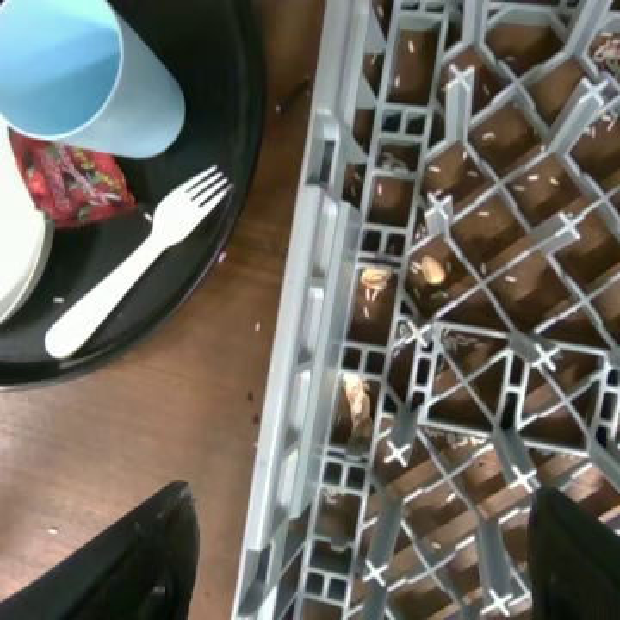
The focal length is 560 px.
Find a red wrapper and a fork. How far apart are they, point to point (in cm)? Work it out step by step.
Red wrapper: at (73, 178), depth ≈ 33.5 cm
Fork: at (198, 195), depth ≈ 33.9 cm
Difference across the image ≈ 7.6 cm
Depth difference = 33.9 - 33.5 = 0.4 cm
Total distance = sqrt(difference across the image^2 + depth difference^2) = sqrt(7.6^2 + 0.4^2) = 7.6 cm
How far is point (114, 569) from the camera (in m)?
0.07
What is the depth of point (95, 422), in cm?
36.5
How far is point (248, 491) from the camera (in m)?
0.35
